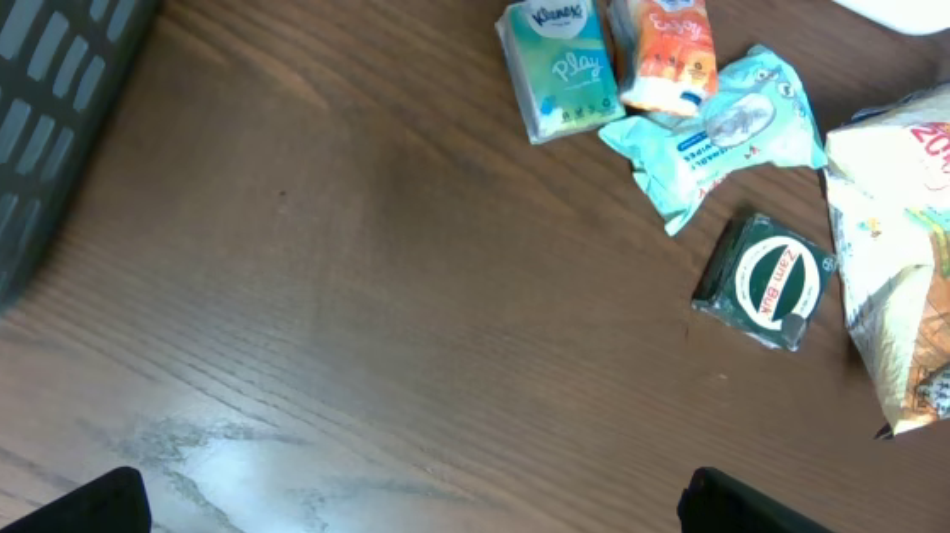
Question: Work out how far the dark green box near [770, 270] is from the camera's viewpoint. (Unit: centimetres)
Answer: I'd say 32.4 cm.

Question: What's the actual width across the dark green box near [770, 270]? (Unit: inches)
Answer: That'd be about 2.6 in.

